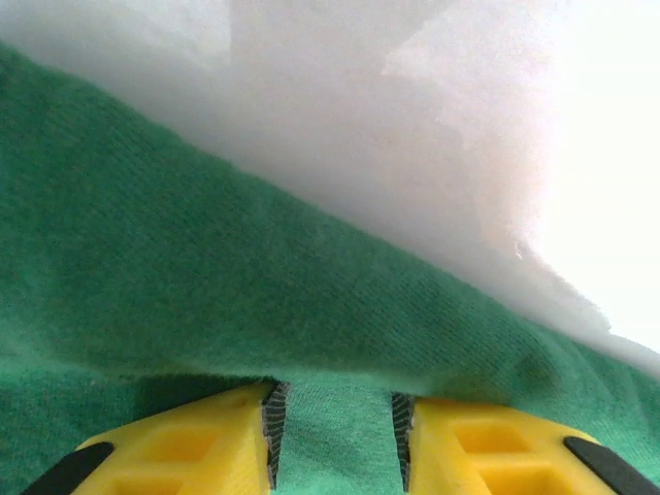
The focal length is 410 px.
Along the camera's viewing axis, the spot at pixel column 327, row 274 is 0.064 m out.
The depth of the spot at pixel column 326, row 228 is 0.066 m.
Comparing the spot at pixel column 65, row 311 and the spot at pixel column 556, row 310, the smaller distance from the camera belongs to the spot at pixel column 65, row 311.
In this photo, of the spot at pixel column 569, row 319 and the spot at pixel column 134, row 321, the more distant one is the spot at pixel column 569, row 319.
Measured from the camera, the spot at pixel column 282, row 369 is 0.067 m away.
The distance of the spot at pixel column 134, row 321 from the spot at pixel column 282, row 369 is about 0.024 m.
